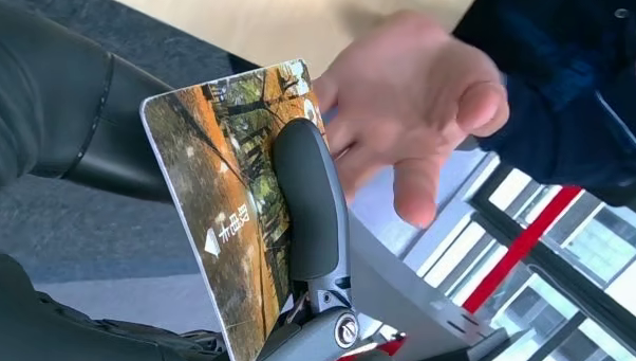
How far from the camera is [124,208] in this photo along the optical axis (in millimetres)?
1357

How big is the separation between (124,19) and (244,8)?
31.10 inches

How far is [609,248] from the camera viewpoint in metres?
2.899

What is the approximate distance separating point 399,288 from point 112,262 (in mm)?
950

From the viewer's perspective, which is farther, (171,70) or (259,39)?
(171,70)

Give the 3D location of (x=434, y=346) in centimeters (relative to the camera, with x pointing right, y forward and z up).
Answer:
(25.8, 98.6, -36.7)

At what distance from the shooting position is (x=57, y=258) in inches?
51.79

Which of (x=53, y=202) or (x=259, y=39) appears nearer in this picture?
(x=259, y=39)

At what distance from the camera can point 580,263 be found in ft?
9.806

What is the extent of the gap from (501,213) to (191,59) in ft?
8.713

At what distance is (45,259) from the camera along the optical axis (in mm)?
1290

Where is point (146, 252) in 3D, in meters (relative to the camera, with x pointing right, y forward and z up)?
(-0.587, 1.531, -0.246)

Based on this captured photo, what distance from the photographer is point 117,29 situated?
3.377ft

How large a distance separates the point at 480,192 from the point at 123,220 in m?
2.546

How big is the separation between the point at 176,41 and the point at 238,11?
849mm

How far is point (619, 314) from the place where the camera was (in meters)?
2.693

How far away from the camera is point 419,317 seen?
3.348 ft

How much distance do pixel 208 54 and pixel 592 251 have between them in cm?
282.8

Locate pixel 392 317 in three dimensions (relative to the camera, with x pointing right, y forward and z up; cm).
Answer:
(17.6, 106.3, -32.4)

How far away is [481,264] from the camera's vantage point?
361.7cm
